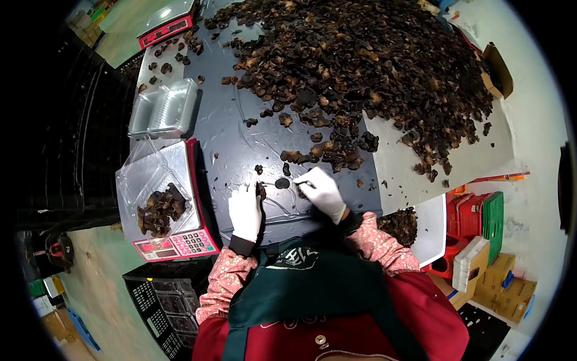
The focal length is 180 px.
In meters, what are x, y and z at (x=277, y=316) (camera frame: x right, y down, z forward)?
(-0.019, 0.170, 0.200)

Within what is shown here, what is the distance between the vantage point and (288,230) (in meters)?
0.502

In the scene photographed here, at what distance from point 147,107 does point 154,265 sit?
696 mm

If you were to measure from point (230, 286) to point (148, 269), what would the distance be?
585mm

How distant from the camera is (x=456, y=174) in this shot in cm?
51.6

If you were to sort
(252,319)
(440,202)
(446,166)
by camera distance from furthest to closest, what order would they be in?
(440,202) > (446,166) > (252,319)

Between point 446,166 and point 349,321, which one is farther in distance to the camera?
point 446,166

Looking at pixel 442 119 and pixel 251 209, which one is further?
pixel 442 119

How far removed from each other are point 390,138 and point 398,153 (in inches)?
2.17

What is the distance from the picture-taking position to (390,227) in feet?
2.994

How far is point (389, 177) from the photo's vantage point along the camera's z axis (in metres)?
0.518

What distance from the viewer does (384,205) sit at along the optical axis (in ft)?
1.691

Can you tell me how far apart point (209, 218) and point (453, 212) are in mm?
1855

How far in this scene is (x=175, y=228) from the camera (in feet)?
1.228

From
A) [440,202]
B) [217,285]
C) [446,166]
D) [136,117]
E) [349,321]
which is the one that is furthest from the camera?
[440,202]

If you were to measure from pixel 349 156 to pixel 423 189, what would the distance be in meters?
0.322

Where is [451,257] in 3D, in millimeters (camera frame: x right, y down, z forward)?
(1265, 545, 956)

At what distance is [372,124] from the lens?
51.9cm

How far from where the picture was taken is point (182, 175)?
0.382m

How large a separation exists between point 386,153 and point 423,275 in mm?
384

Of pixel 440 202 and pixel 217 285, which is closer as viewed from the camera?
pixel 217 285

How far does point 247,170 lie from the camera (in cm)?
49.5

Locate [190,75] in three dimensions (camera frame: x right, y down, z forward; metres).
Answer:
(-0.357, -0.399, 0.484)
